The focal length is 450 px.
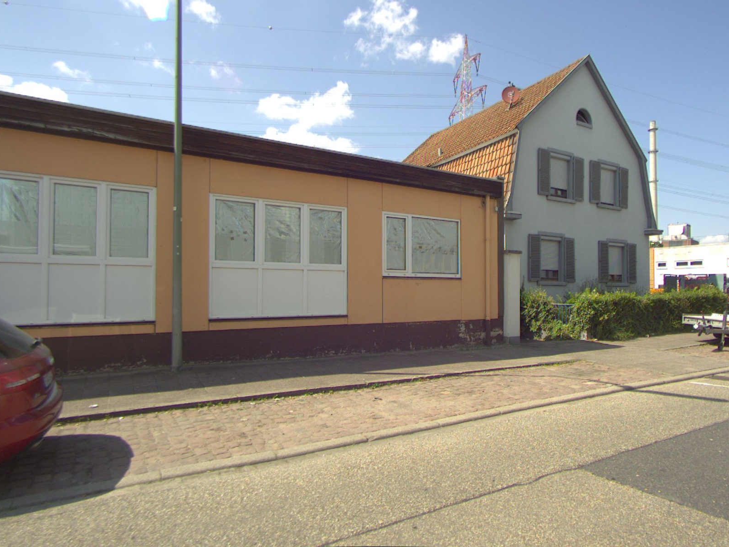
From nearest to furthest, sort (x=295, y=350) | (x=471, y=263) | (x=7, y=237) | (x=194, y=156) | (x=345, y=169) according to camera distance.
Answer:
(x=7, y=237)
(x=194, y=156)
(x=295, y=350)
(x=345, y=169)
(x=471, y=263)

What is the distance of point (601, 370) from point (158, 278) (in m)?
7.89

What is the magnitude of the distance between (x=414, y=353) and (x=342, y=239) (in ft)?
8.87

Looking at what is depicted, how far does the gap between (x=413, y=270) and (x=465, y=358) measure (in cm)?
244

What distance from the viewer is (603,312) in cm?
1305

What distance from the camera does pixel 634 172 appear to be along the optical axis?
19.5 metres

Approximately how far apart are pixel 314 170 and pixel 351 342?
3490mm

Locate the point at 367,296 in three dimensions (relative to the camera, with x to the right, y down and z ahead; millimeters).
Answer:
(82, 463, 9633)

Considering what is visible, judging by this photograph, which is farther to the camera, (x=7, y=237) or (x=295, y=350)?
(x=295, y=350)

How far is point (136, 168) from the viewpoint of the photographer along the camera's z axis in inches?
297

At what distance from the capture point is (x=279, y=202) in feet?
28.7

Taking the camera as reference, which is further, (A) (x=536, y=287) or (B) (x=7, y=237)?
(A) (x=536, y=287)

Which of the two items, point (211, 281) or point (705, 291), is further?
point (705, 291)

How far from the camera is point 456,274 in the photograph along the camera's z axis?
10.9 m

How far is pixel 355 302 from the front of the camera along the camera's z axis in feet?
31.1

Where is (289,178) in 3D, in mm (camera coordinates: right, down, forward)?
(-1463, -1779, 8812)

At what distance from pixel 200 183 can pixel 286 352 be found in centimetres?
334

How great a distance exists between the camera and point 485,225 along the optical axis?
11.2 meters

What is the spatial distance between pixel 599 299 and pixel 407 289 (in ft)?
22.5

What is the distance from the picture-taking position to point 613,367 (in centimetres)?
835

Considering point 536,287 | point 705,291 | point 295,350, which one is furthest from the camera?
point 705,291

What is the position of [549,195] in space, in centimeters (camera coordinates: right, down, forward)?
(701, -284, 1675)

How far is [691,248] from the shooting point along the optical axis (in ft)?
129
